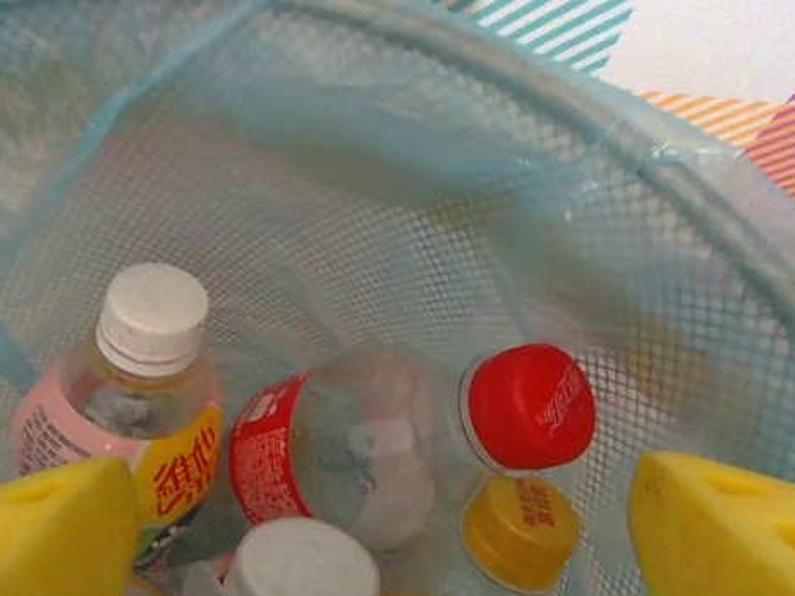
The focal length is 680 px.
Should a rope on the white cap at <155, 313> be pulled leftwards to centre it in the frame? no
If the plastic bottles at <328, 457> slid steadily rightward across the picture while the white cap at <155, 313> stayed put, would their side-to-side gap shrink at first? no
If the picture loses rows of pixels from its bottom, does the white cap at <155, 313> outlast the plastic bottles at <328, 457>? yes
